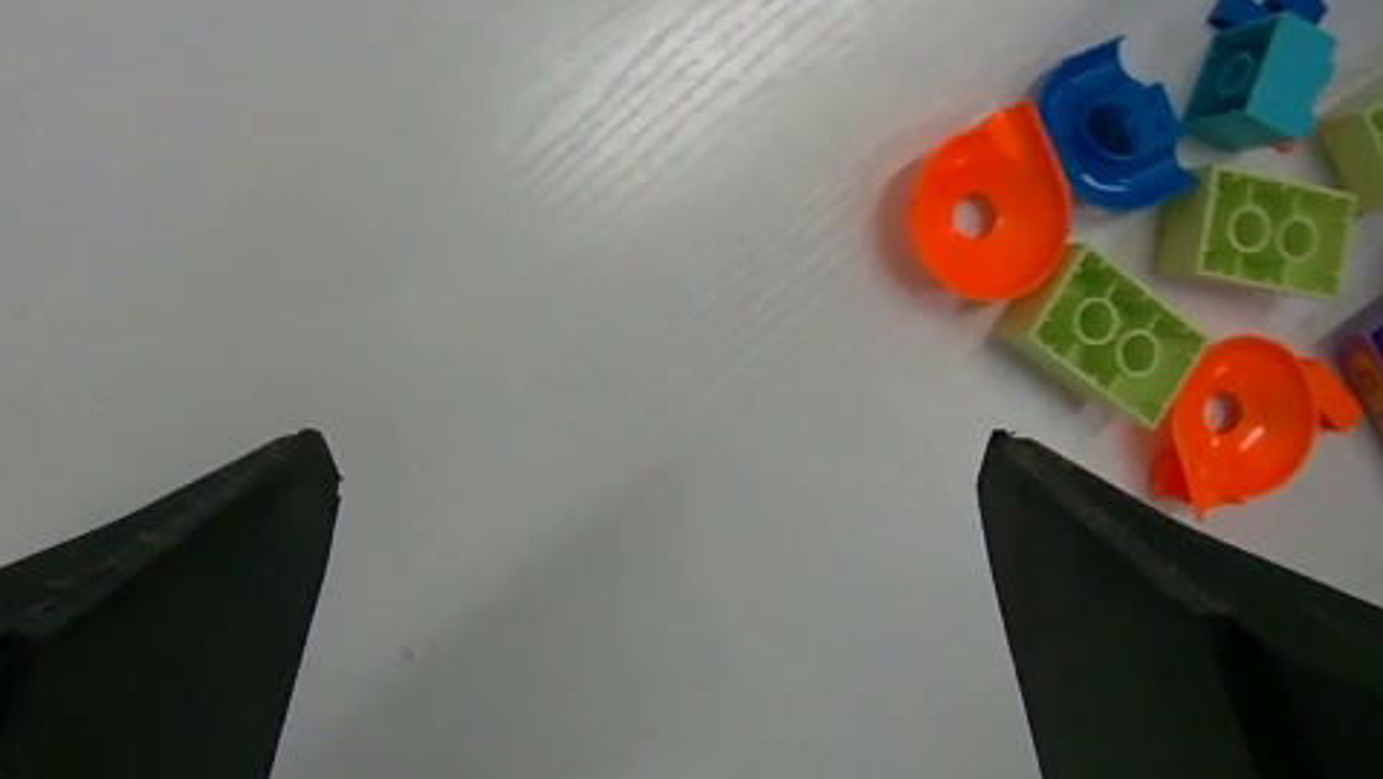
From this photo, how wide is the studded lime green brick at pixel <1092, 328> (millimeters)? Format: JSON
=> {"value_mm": 35}
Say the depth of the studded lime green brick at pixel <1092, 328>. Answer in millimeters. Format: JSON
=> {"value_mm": 319}
